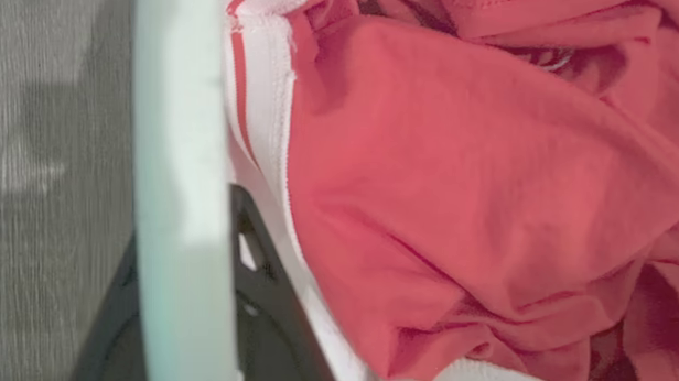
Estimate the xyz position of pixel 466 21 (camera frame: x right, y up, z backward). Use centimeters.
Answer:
(3.9, 5.3, -17.7)

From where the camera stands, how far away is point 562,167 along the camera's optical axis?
18.7 cm

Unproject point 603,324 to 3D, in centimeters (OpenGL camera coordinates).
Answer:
(9.0, -4.6, -21.6)

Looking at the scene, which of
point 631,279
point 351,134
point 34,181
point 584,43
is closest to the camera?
point 351,134

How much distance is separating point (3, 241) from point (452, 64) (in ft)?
0.97

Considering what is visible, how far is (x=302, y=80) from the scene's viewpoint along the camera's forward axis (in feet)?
0.53

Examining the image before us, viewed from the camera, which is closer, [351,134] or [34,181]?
[351,134]

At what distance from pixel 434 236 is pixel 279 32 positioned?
0.08 meters

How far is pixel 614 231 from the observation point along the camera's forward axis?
0.19m

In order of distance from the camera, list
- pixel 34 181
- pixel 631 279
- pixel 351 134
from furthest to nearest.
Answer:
pixel 34 181 → pixel 631 279 → pixel 351 134

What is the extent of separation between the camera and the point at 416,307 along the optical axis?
0.18 meters

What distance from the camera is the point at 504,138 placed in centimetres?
18.3

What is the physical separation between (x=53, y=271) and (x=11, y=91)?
0.12m

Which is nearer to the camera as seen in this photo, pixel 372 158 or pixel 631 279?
pixel 372 158

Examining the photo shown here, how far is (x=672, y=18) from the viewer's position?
0.19 meters

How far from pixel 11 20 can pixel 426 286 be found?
11.88 inches

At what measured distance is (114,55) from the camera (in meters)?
0.34

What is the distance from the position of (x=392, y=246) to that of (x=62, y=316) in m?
0.26

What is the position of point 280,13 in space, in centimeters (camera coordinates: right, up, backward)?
(-1.8, 5.6, -16.8)

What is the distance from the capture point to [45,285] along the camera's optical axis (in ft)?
1.08

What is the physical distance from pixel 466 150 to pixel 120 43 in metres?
0.26

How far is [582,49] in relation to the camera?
0.19m
